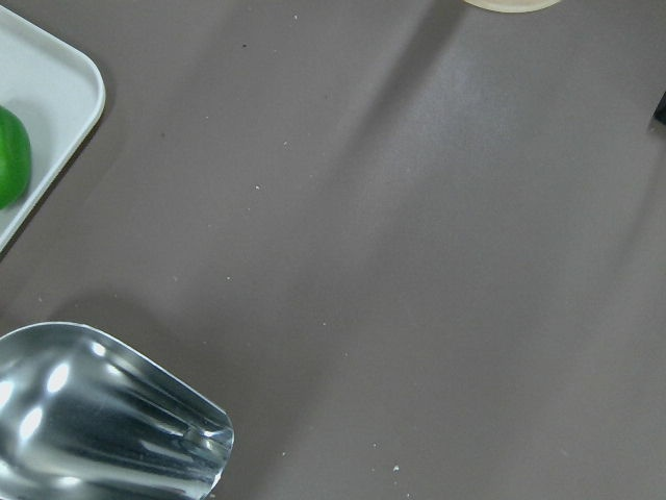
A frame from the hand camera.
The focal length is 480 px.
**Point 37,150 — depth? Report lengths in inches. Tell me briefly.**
Point 37,150 lies at roughly 12.6 in from the camera.

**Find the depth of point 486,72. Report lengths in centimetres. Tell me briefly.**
Point 486,72 appears at a camera distance of 35.0 cm.

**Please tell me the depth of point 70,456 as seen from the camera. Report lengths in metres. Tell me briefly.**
Point 70,456 has a depth from the camera of 0.275 m.

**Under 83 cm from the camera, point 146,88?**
yes

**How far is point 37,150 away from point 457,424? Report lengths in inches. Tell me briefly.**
The Euclidean distance from point 37,150 to point 457,424 measures 12.9 in.

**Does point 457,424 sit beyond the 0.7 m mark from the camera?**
no

